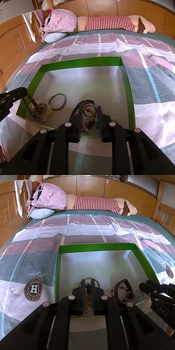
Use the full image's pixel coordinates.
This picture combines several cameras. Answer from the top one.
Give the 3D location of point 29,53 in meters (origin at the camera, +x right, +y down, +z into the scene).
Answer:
(-0.542, -0.316, 0.592)

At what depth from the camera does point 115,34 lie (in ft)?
1.724

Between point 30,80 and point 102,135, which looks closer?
point 102,135

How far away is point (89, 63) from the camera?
24.8cm

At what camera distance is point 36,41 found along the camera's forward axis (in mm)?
627

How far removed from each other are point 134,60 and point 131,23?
65.6 centimetres

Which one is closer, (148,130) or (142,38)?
(148,130)

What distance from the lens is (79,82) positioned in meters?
0.275

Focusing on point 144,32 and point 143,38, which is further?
point 144,32

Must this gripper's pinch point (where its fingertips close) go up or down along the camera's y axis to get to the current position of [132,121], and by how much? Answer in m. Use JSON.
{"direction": "down", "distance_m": 0.019}

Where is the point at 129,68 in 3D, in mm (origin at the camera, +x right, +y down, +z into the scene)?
(154, -70, 275)

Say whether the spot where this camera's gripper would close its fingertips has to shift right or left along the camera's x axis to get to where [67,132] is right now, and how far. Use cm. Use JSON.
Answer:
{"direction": "left", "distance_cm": 2.4}

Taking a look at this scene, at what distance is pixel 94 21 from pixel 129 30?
38.6 cm

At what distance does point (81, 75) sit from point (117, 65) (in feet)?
0.415

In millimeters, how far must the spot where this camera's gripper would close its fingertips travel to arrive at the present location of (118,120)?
92

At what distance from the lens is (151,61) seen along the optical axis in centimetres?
24.6

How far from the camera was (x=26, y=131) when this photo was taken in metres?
0.188

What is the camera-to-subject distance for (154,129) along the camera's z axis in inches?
5.30

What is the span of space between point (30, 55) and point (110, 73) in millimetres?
738

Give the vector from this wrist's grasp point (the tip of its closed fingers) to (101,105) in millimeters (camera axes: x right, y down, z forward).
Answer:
(29, 10, 81)

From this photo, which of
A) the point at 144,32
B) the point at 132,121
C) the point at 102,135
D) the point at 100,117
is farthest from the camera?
the point at 144,32

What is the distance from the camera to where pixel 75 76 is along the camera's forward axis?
0.294m

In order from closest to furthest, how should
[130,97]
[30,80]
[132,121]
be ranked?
[132,121], [130,97], [30,80]

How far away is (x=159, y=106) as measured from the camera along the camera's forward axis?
165 millimetres

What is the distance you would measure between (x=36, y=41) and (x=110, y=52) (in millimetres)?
744

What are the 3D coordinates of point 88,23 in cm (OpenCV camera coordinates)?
(0.4, -67.7, 68.6)

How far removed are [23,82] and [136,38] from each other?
2.634 ft
